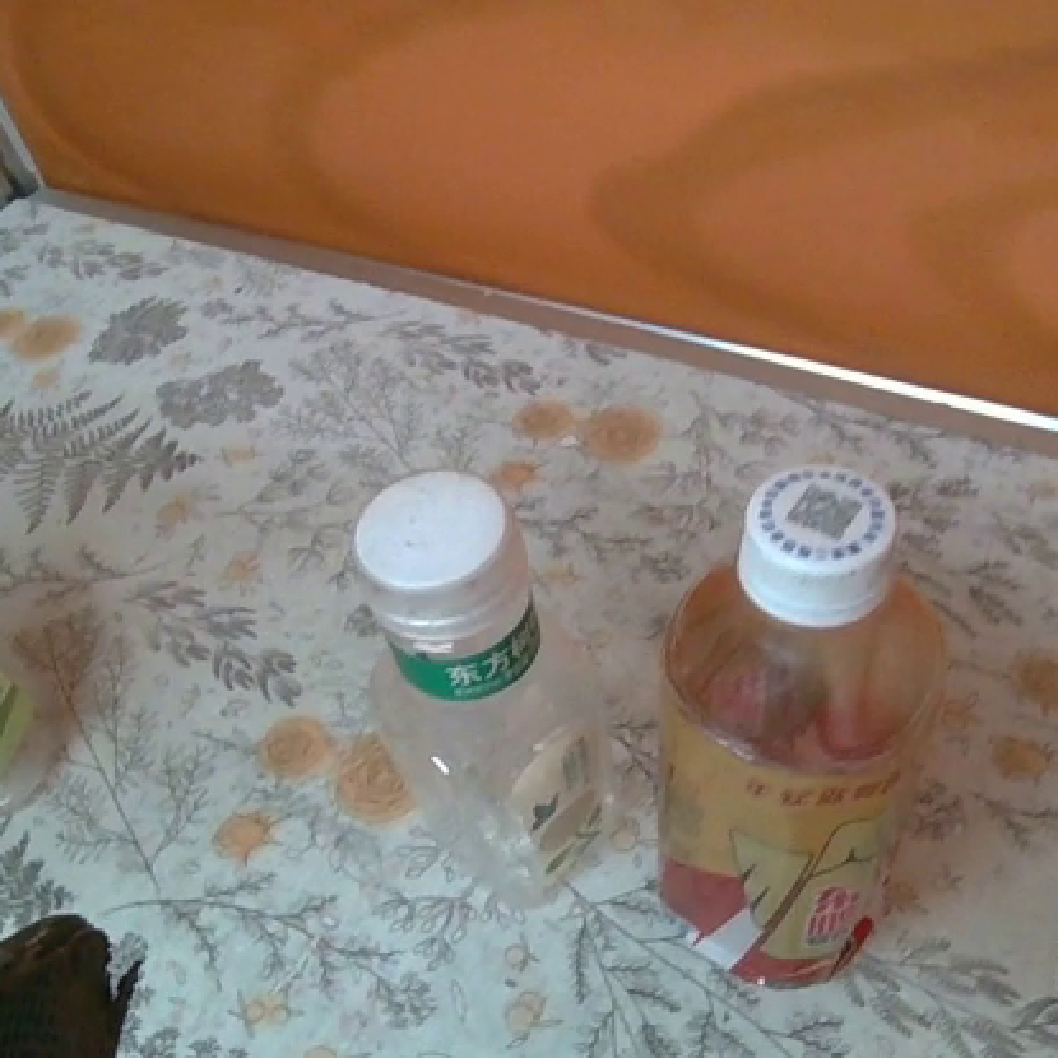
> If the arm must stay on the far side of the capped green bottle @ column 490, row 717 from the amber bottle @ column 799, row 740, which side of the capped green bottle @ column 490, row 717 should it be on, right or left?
Left.
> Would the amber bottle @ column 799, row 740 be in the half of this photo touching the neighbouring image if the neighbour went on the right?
Yes.
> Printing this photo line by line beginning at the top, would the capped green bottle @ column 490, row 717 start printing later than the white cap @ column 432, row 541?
Yes.
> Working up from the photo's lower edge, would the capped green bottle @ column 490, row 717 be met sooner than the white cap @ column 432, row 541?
Yes.
